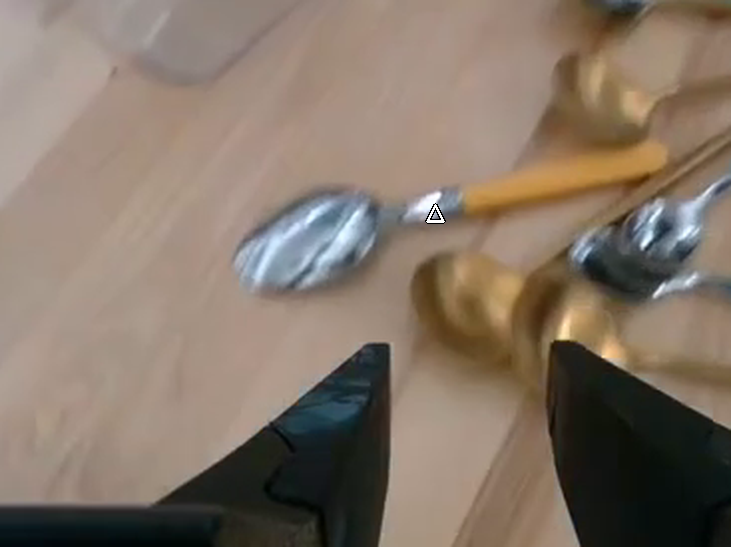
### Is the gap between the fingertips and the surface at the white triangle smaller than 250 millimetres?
yes

